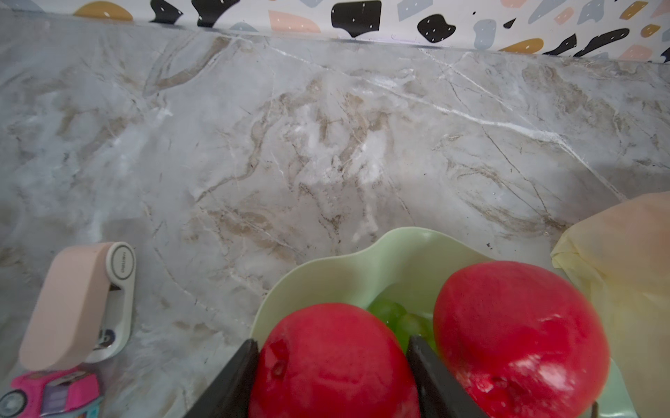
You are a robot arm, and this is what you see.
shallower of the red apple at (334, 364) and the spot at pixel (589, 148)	the red apple at (334, 364)
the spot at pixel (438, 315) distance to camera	102 mm
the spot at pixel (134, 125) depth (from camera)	193 mm
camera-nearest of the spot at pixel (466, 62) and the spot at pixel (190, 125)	the spot at pixel (190, 125)
